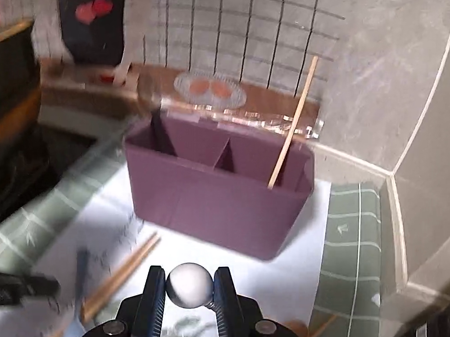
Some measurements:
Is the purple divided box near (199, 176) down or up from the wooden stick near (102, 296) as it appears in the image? Up.
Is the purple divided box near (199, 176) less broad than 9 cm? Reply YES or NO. NO.
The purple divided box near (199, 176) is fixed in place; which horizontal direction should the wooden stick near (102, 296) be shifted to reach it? Right.
